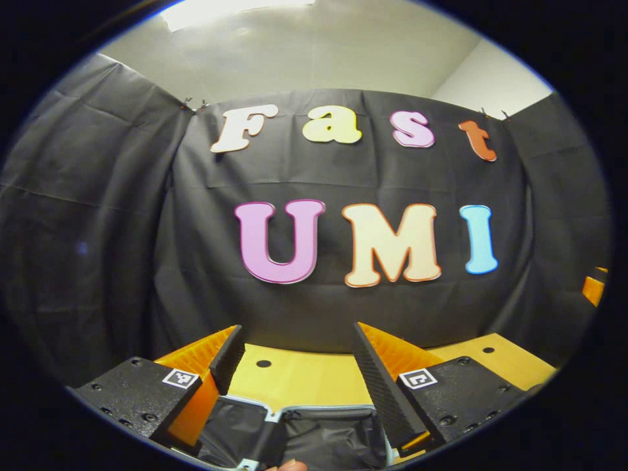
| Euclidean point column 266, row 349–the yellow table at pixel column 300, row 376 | 21.9 cm |
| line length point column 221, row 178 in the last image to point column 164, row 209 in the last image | 29.1 cm |
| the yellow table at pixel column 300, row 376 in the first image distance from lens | 50.2 cm |
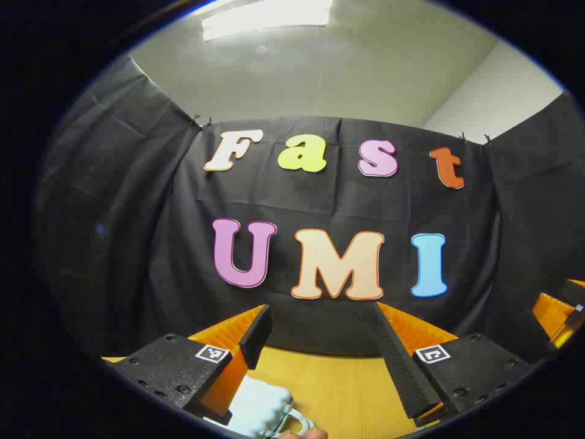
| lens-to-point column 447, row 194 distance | 63.8 cm |
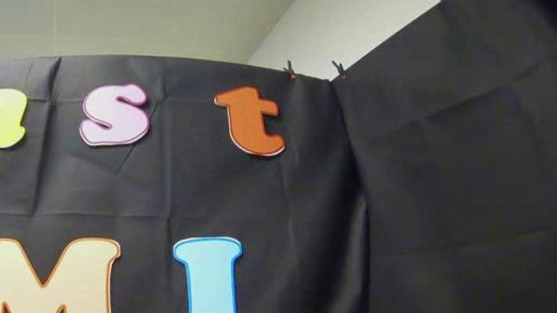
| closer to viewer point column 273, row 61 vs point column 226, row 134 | point column 226, row 134 |
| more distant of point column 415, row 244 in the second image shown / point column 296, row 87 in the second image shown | point column 296, row 87 in the second image shown |
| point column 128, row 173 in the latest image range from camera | 79.9 cm |
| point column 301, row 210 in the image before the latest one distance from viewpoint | 72.2 cm |
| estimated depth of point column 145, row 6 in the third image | 207.8 cm |
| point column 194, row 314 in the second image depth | 73.9 cm |
